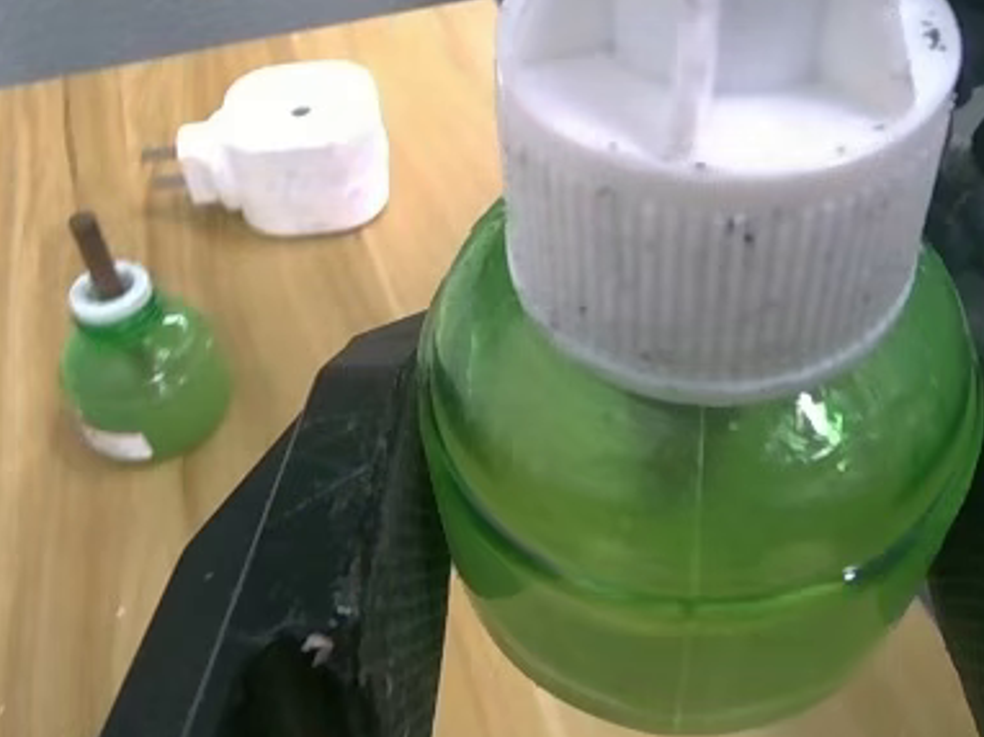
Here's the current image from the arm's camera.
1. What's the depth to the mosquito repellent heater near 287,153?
The distance between the lens and the mosquito repellent heater near 287,153 is 35.8 centimetres.
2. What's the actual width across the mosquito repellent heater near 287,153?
Width-wise, the mosquito repellent heater near 287,153 comes in at 7.6 centimetres.
